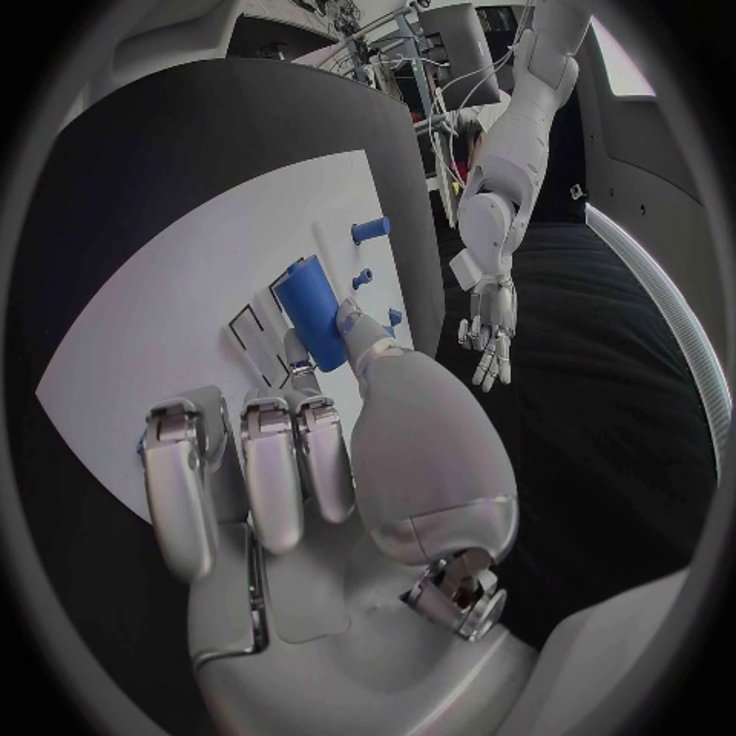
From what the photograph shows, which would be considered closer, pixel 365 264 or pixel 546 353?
pixel 365 264

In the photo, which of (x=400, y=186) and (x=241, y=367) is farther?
(x=400, y=186)

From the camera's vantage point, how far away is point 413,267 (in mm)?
427

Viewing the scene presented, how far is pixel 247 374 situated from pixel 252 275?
6.0cm

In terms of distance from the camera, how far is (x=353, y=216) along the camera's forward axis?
229mm

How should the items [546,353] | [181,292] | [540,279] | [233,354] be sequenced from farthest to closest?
[540,279] > [546,353] > [233,354] > [181,292]

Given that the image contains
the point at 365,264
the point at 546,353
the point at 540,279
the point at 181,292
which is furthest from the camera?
the point at 540,279

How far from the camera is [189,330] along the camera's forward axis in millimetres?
101

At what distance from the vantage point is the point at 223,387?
12.2 centimetres

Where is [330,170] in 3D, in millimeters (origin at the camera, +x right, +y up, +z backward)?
(-37, 179, -193)

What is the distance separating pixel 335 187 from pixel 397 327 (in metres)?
0.212

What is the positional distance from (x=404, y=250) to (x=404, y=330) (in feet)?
0.420

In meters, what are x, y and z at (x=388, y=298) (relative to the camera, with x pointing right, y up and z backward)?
(0.041, 0.088, -0.318)

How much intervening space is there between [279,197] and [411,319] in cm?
33.4

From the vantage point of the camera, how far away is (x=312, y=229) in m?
0.178

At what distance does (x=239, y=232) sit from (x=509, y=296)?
1.262 feet

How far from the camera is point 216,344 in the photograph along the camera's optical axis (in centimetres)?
11.7

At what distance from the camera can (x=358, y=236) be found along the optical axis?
0.728 feet

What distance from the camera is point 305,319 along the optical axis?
0.396 ft

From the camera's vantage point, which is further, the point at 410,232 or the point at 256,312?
the point at 410,232

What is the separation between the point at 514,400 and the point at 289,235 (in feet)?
2.938

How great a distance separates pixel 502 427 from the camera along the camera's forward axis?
0.667 m

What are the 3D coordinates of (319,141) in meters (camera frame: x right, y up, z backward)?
(-0.049, 0.204, -0.177)
